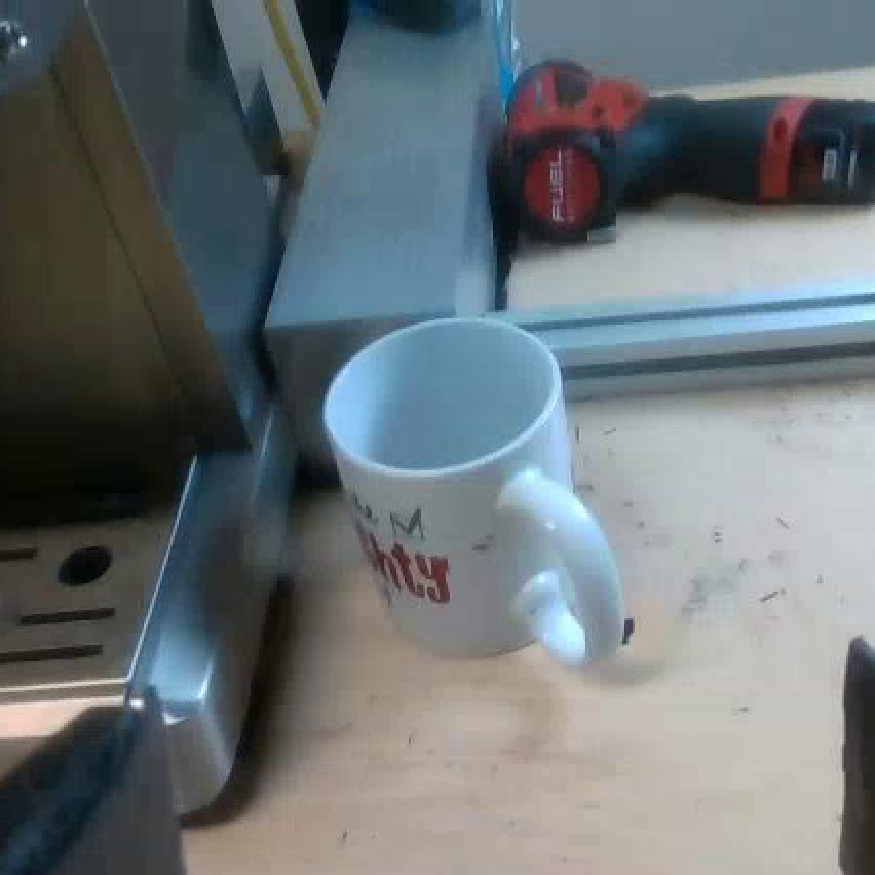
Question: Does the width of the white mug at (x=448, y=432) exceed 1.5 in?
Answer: yep

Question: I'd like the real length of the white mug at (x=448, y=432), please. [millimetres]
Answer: around 120 mm

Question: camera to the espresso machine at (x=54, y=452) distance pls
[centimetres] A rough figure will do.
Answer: around 49 cm

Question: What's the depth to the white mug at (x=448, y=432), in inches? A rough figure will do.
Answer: around 18 in

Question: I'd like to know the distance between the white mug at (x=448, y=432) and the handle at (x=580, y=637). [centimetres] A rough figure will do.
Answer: around 10 cm

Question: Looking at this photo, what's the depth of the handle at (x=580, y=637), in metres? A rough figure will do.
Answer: around 0.42 m

